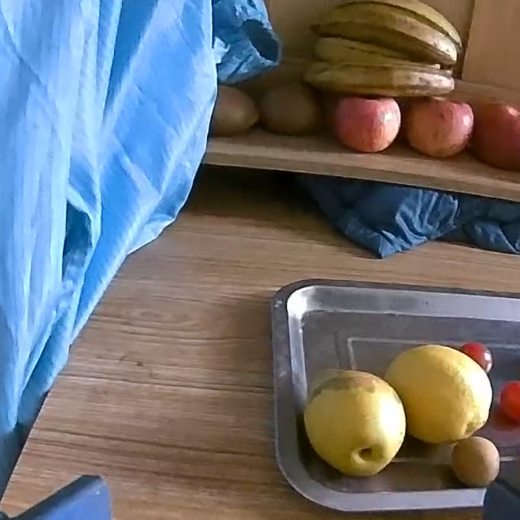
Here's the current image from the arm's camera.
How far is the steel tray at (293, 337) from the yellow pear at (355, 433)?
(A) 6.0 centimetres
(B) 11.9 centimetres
(B)
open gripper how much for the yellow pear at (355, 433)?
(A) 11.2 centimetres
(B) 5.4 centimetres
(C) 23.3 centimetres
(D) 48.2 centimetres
(B)
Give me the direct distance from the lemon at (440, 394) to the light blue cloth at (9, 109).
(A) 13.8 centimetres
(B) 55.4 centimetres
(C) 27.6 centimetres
(C)
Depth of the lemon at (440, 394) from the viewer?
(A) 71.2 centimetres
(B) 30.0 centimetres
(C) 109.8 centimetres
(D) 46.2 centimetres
(B)
